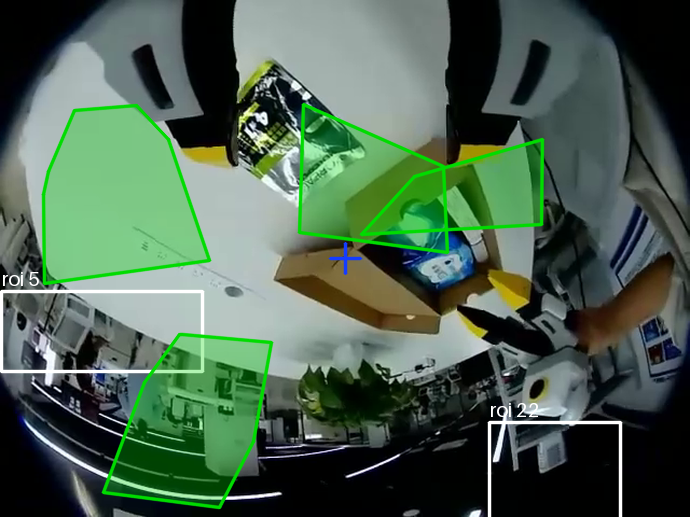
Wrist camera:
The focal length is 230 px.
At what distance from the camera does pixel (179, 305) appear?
Roughly 0.457 m.
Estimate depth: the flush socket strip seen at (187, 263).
Looks like 0.355 m.
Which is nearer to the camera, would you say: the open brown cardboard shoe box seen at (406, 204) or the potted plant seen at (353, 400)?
The open brown cardboard shoe box is closer.
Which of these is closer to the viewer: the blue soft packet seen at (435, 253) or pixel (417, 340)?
Going with the blue soft packet seen at (435, 253).
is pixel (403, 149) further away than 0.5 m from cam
No.
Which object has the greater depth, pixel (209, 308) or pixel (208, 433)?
Pixel (208, 433) is the farther one.
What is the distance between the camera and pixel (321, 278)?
The camera is 0.403 m from pixel (321, 278).
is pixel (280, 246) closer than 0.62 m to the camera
Yes.
